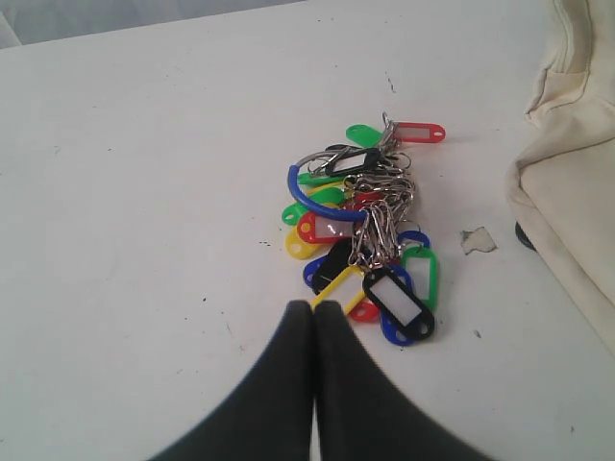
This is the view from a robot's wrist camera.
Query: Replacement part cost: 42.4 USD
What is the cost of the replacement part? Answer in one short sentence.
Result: The replacement part costs 42.4 USD.
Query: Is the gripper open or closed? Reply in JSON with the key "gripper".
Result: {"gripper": "closed"}
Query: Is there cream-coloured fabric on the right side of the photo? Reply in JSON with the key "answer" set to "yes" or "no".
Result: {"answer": "yes"}
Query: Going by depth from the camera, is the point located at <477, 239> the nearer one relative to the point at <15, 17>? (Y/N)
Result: Y
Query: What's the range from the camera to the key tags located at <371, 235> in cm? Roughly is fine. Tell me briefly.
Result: About 30 centimeters from the camera.
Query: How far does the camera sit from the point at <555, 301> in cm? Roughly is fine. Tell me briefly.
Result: Roughly 27 centimeters from the viewpoint.
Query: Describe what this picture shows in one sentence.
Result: A pile of colourful plastic key tags with metal rings lies on a white surface, with cream fabric at the right and a dark gripper reaching in from the bottom.
